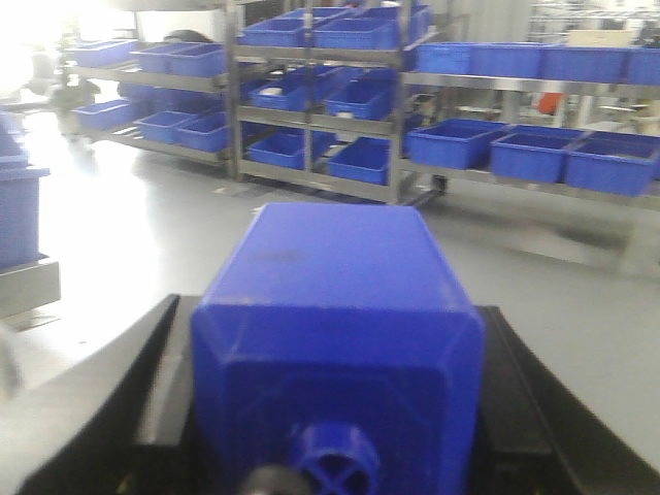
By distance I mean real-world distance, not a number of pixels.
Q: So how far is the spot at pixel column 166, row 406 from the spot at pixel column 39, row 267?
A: 90.1 centimetres.
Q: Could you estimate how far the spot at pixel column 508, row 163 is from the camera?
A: 223.4 centimetres.
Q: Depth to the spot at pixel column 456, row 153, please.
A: 233.7 centimetres.
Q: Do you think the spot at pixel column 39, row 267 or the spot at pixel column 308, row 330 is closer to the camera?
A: The spot at pixel column 308, row 330.
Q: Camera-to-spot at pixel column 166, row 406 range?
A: 8.5 centimetres.
